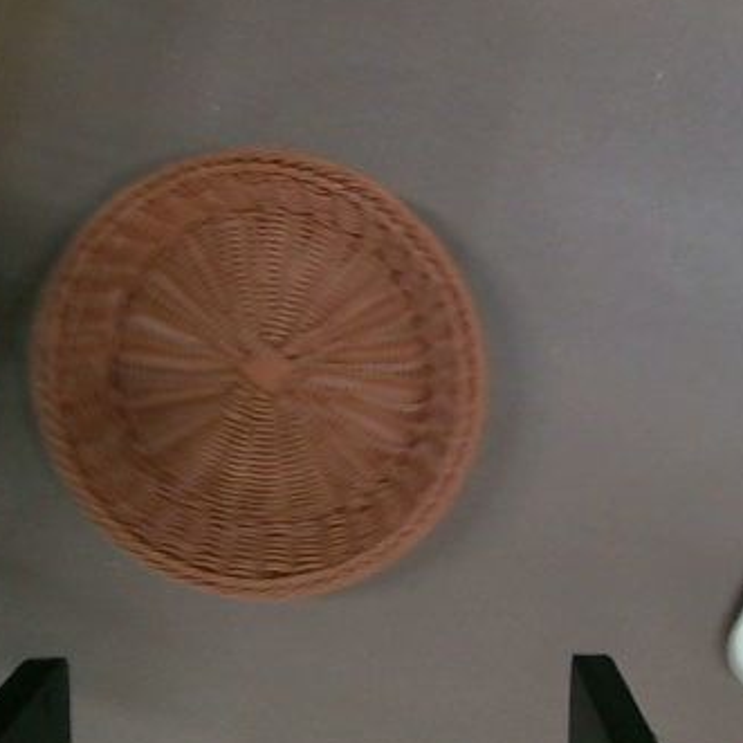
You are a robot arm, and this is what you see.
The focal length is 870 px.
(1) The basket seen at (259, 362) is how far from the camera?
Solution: approx. 59.2 centimetres
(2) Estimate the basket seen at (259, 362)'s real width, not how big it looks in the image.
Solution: approx. 29.1 centimetres
